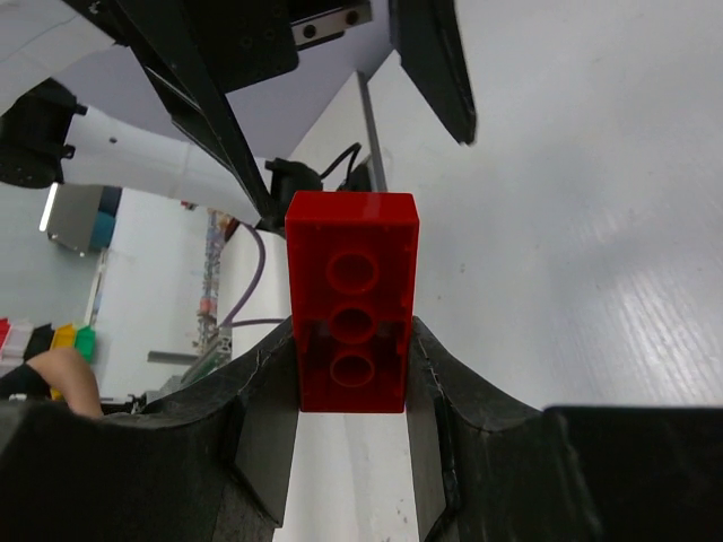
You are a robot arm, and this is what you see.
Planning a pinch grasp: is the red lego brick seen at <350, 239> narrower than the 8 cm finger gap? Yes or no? Yes
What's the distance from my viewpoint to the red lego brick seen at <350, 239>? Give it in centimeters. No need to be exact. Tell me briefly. In camera coordinates, the red lego brick seen at <350, 239> has a depth of 11 cm.
